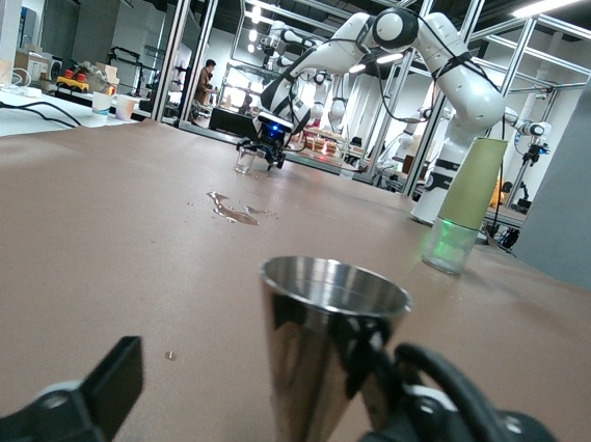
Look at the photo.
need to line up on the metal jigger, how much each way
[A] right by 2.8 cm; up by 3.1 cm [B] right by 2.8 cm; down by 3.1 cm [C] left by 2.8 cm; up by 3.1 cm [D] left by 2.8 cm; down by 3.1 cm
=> A
